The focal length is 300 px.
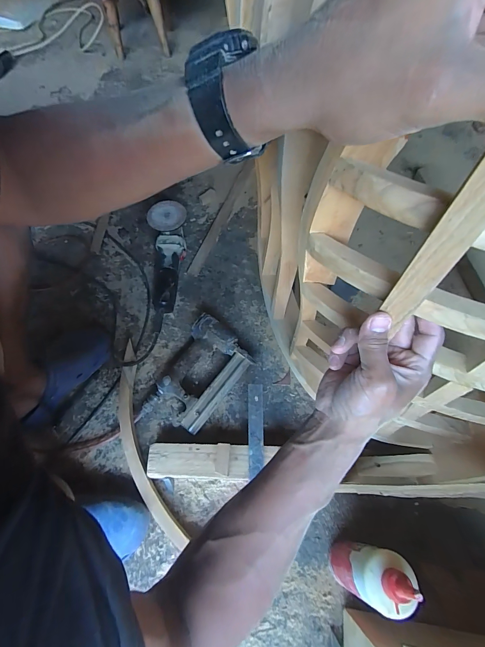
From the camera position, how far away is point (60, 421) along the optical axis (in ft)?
2.059

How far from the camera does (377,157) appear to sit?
0.784 feet

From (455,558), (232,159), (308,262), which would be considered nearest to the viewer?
(232,159)

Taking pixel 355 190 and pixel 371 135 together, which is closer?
pixel 371 135

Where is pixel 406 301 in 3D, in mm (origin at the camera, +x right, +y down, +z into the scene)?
(129, -17, 236)

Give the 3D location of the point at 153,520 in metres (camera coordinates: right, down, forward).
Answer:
(-0.163, 0.361, 0.551)

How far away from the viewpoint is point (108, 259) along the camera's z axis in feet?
2.727

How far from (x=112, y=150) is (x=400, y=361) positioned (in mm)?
289

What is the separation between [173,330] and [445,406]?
1.852 feet

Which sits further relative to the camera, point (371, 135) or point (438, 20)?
point (371, 135)

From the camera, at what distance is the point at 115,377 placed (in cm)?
68.0

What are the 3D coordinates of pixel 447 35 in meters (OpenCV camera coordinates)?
(0.079, -0.111, 0.116)

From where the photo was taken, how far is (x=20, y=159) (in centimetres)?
21.8

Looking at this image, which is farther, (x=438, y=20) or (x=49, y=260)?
(x=49, y=260)

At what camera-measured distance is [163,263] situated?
29.66 inches

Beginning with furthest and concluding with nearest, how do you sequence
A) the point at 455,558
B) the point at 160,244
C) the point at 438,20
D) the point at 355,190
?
the point at 160,244 → the point at 455,558 → the point at 355,190 → the point at 438,20

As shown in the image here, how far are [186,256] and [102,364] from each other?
0.359m

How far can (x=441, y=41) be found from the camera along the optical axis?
0.116m

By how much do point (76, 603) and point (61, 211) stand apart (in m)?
0.274

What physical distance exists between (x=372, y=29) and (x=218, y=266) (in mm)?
717

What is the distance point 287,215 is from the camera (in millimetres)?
380

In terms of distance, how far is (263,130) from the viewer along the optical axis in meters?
0.166

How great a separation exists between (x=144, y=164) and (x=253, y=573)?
1.113 feet
